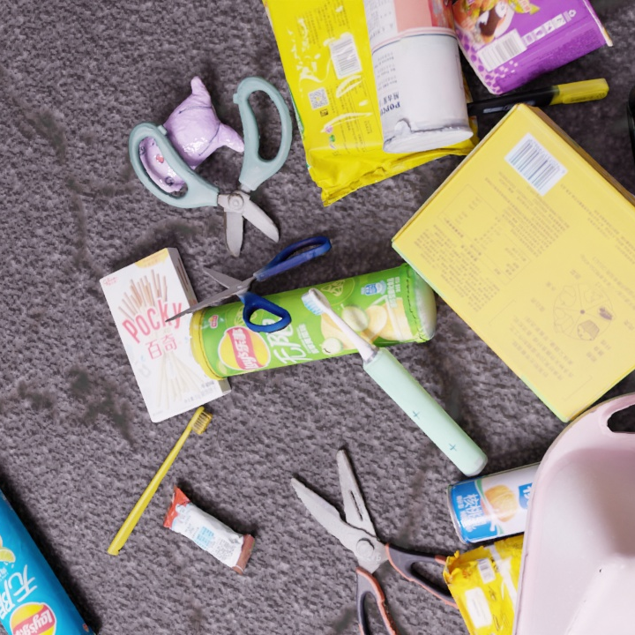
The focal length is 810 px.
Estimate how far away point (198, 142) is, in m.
0.766
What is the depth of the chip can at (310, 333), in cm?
73.5
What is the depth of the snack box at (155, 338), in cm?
80.9
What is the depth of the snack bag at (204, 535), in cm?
80.5
